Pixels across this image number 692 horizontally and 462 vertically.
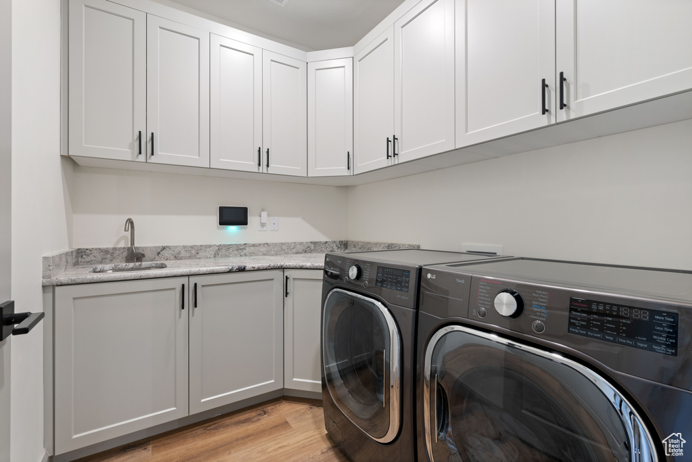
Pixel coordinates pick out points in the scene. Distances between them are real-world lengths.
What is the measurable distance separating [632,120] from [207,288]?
2054 millimetres

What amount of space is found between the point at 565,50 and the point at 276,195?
80.2 inches

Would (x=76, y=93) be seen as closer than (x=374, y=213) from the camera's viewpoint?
Yes

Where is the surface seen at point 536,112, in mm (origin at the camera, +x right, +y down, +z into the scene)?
(725, -449, 1208)

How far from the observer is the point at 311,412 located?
1.97 meters

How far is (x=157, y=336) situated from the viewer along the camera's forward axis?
5.51 feet

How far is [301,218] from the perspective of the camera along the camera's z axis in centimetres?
273

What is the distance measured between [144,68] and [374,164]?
1458 mm

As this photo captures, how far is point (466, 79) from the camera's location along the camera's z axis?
147 centimetres

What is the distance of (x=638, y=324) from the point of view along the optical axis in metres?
0.66

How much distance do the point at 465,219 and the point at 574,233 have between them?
0.58 metres

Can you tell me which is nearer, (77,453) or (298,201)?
(77,453)

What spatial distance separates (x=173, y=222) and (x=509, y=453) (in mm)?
2231

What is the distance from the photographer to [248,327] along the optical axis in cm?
193

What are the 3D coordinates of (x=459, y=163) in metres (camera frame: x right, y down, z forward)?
(0.67, -0.40, 1.88)

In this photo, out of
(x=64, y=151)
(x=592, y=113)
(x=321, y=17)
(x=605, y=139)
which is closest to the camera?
(x=592, y=113)

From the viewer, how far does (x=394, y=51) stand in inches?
74.5

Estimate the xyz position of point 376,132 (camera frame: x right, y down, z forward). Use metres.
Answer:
(0.20, -0.64, 2.05)

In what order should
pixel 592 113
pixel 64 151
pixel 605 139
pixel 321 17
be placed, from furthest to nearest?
pixel 321 17 → pixel 64 151 → pixel 605 139 → pixel 592 113

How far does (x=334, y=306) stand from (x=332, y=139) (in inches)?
49.9

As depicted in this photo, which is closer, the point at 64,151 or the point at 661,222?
the point at 661,222

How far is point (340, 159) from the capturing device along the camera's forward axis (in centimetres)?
230

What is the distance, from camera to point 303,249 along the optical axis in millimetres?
2727
